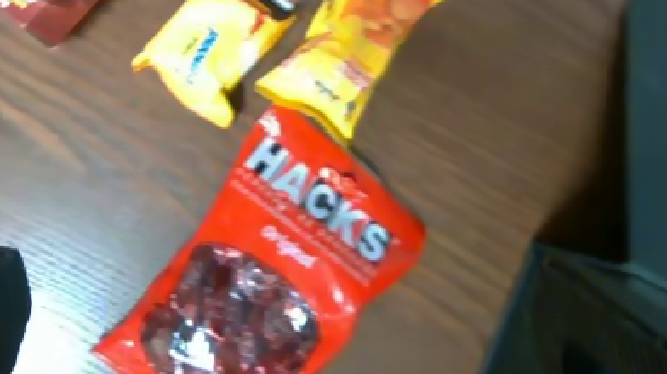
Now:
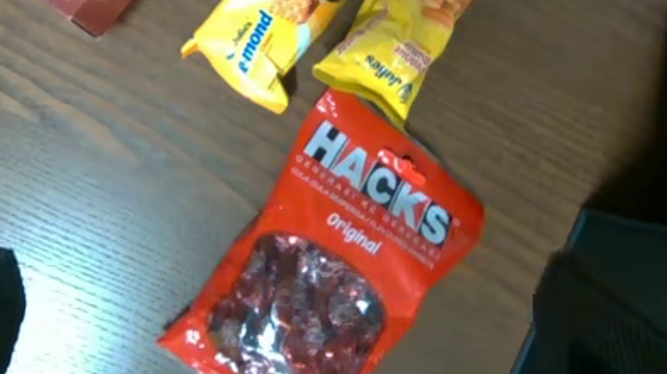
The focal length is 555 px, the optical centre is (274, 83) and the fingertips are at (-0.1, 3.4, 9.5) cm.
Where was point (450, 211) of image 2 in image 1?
[389, 230]
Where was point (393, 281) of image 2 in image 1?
[328, 296]
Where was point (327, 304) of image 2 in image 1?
[261, 318]
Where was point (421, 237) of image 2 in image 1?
[357, 253]
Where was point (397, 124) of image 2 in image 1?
[340, 143]
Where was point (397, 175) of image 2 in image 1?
[337, 192]
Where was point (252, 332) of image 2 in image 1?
[184, 343]
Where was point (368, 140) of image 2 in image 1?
[309, 156]
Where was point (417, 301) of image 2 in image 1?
[352, 318]
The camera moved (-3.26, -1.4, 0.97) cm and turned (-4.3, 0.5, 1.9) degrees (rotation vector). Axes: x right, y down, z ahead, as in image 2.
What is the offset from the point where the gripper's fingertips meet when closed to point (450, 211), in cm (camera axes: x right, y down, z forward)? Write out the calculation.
Match in image 1: (389, 230)
Lens distortion: small
Corrected for the turn = (389, 230) rotated by (4.3, -0.5, -1.9) degrees = (386, 182)
Parallax in x = 386 − 450 = -64 px
Pixels from centre = 386 − 274 = 112 px
Depth = (focal length × move right − pixels from centre × move ahead) / parallax = (555 × (-3.26) − 112 × 0.97) / (-64) = (-1809.3 − 108.64) / (-64) = -1917.94 / (-64) = 30.0 cm
Right of the camera = (x − centre x) × depth / focal length = (450 − 274) × 30.0 / 555 = 9.5 cm
Down from the camera = (y − centre y) × depth / focal length = (211 − 83) × 30.0 / 555 = 6.9 cm
Offset = (right, down, depth) − fingertips = (9.5, 6.9, 30.0) − (-0.1, 3.4, 9.5) = (9.6, 3.5, 20.5) cm
Between the fingers? no
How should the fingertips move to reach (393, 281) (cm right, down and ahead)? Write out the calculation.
Match in image 1: (328, 296)
Lens distortion: small
Corrected for the turn = (328, 296) rotated by (4.3, -0.5, -1.9) degrees = (328, 248)
Parallax in x = 328 − 393 = -65 px
Pixels from centre = 328 − 274 = 54 px
Depth = (focal length × move right − pixels from centre × move ahead) / parallax = (555 × (-3.26) − 54 × 0.97) / (-65) = (-1809.3 − 52.38) / (-65) = -1861.68 / (-65) = 28.6 cm
Right of the camera = (x − centre x) × depth / focal length = (393 − 274) × 28.6 / 555 = 6.1 cm
Down from the camera = (y − centre y) × depth / focal length = (281 − 83) × 28.6 / 555 = 10.2 cm
Offset = (right, down, depth) − fingertips = (6.1, 10.2, 28.6) − (-0.1, 3.4, 9.5) = (6.2, 6.8, 19.1) cm
Between the fingers? no
